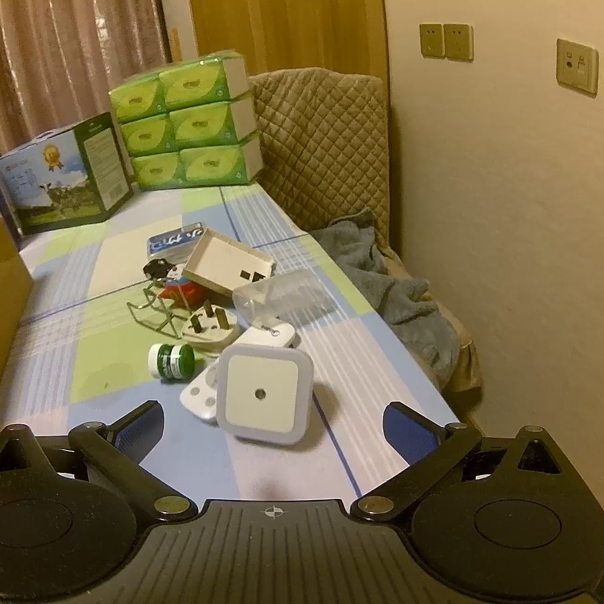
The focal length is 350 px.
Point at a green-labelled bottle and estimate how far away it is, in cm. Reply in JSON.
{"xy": [172, 363], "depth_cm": 28.1}
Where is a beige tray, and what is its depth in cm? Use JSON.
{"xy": [228, 265], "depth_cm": 37.6}
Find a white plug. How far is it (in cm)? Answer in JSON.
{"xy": [209, 328], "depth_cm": 31.7}
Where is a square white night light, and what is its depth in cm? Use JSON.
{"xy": [263, 395], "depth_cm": 23.2}
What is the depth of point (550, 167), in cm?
43.8
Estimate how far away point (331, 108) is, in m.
0.72
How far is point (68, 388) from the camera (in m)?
0.31
